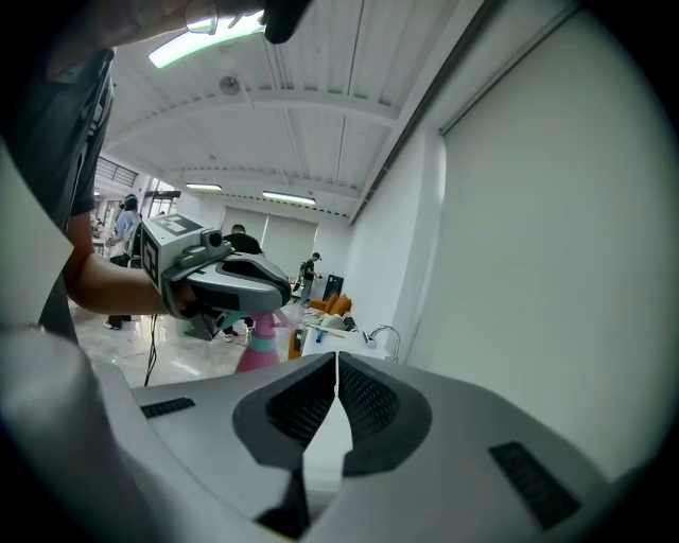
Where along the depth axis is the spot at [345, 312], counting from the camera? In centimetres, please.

224.8

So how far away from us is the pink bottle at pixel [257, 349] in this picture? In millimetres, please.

166

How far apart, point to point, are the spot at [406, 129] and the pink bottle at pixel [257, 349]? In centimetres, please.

204.6

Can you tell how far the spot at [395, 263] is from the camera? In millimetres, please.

1126

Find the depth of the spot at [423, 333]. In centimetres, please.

88.2

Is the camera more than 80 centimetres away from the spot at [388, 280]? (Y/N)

Y

